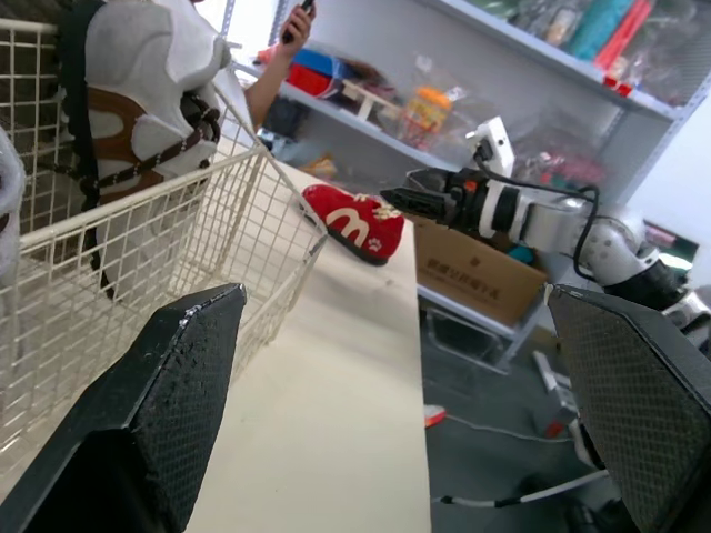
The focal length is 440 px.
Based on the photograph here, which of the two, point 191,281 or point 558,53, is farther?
point 558,53

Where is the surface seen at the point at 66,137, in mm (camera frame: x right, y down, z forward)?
(-161, -72, 240)

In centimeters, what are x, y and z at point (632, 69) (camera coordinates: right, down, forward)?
(85.0, -61.0, 133.1)

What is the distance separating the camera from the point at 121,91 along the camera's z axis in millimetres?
195

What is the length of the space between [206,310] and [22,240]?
0.111m

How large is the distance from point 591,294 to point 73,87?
0.737ft

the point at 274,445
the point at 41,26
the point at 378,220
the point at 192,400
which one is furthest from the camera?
the point at 378,220

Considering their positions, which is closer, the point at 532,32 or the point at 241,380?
the point at 241,380

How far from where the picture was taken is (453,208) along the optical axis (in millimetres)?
464

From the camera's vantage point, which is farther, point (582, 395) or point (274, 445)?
point (274, 445)

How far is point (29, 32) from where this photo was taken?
193 millimetres

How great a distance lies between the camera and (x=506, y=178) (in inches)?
18.06

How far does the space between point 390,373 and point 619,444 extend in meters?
0.335

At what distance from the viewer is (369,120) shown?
155.1 cm

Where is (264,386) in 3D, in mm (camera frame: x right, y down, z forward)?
(-68, 89, 325)

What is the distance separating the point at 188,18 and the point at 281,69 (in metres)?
1.065

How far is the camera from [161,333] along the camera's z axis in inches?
2.73

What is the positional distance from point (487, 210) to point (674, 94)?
132.5 centimetres

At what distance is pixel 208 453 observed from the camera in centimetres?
7.9

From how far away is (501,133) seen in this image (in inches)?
18.78

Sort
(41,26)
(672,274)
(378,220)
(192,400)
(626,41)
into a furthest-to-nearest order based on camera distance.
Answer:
(626,41)
(378,220)
(672,274)
(41,26)
(192,400)

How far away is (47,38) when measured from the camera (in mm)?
198

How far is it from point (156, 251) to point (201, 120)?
3.21 inches
